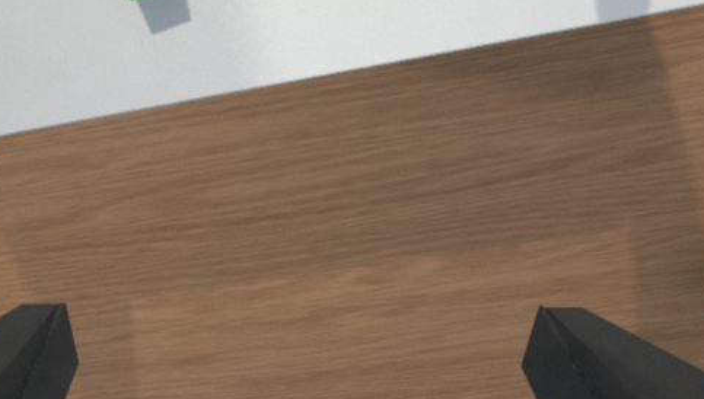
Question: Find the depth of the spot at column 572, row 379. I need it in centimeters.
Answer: 9.1 centimeters

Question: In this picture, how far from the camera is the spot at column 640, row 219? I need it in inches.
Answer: 51.9 inches

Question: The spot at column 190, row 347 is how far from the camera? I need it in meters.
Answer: 1.412 meters

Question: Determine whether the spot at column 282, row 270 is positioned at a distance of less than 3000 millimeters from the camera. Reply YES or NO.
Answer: YES

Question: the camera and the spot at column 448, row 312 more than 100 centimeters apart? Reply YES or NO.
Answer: YES

